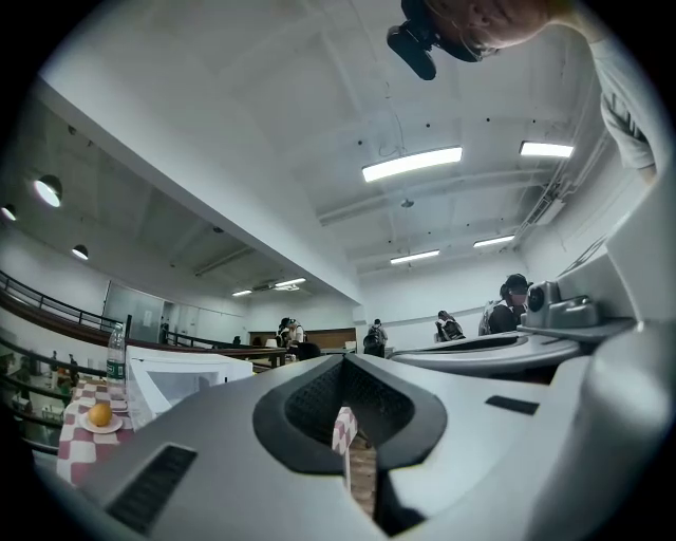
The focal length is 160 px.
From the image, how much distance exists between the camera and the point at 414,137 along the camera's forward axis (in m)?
1.799

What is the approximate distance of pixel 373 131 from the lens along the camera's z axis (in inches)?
70.49

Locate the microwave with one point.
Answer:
[179,373]

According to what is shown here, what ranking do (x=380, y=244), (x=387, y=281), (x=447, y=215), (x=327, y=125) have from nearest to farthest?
(x=327, y=125)
(x=447, y=215)
(x=380, y=244)
(x=387, y=281)

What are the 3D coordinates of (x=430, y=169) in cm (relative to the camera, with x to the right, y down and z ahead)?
(154.9, -177.9, 225.4)

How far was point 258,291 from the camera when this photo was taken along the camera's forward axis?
199.11 inches

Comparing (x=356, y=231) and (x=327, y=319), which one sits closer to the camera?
(x=356, y=231)

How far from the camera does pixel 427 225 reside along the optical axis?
3513 mm

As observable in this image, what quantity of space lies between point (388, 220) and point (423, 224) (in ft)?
3.030

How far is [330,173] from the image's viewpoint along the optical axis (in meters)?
2.410

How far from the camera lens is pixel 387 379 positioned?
0.075 meters

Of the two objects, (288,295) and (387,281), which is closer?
(387,281)

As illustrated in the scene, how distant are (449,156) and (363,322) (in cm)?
465.9

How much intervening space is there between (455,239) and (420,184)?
7.433 feet

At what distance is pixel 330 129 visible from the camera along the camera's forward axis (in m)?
1.763

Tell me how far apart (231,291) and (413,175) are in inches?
252.32

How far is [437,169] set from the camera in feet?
7.347

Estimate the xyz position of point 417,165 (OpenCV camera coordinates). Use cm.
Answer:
(90.0, -125.2, 154.7)
